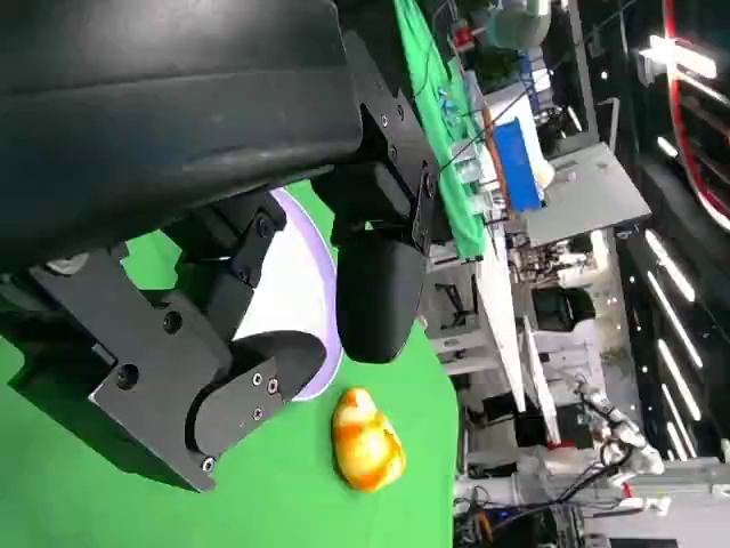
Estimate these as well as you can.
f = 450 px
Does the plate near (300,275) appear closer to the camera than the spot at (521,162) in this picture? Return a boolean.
True

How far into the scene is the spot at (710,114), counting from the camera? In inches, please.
About 143.8 in.

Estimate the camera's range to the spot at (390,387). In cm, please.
About 60.5 cm.

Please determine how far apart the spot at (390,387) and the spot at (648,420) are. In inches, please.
About 181.9 in.

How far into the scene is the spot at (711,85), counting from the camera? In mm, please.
About 3556 mm.

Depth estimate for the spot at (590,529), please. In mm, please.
About 2036 mm.

